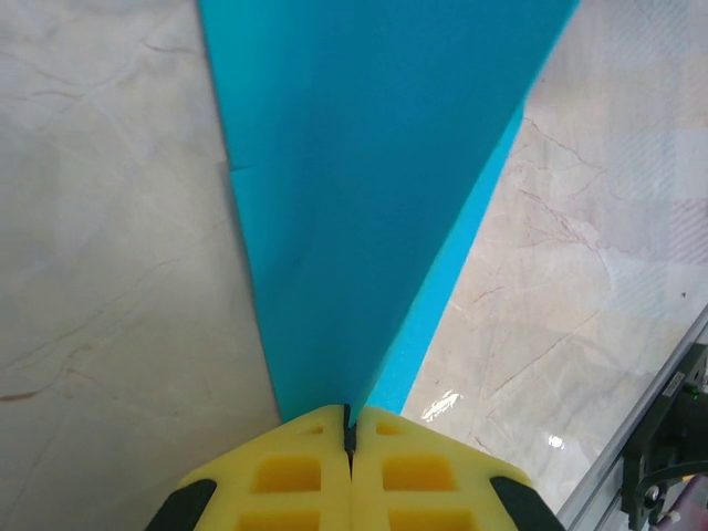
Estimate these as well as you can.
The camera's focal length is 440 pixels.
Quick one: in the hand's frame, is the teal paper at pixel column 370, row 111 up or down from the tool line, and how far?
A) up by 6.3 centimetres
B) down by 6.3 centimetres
A)
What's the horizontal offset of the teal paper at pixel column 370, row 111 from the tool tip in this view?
right by 0.3 centimetres
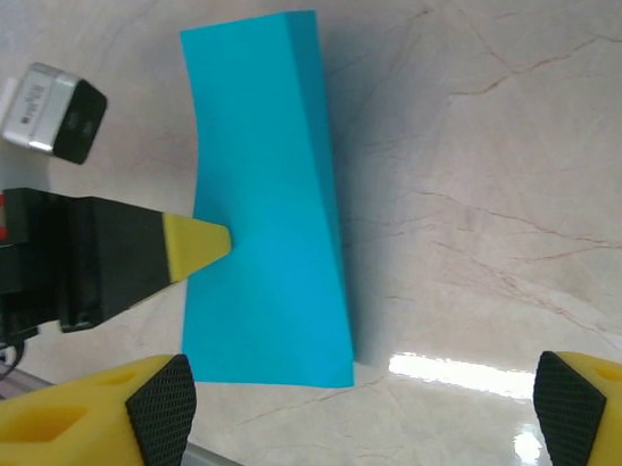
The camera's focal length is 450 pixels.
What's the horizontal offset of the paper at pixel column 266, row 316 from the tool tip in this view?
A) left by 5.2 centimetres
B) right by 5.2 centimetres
A)
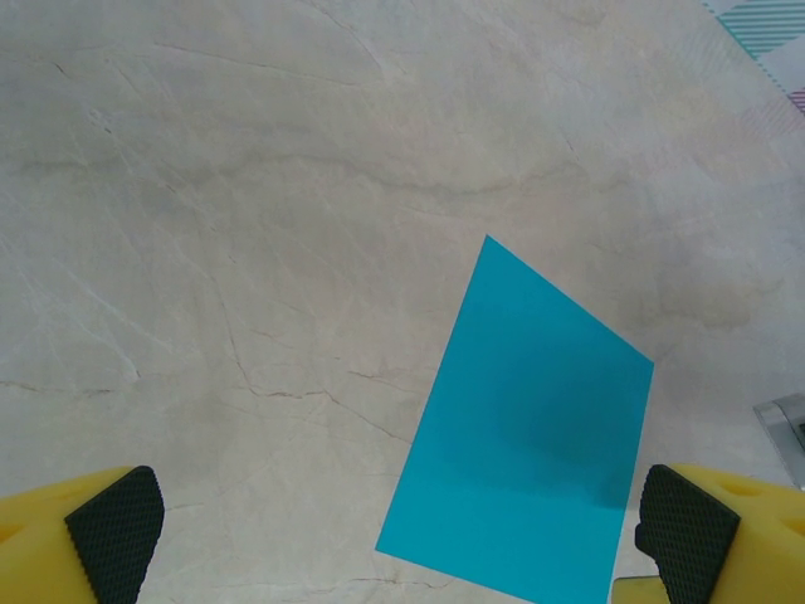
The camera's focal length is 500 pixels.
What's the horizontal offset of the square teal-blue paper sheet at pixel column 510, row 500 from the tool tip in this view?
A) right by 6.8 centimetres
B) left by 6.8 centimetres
A)
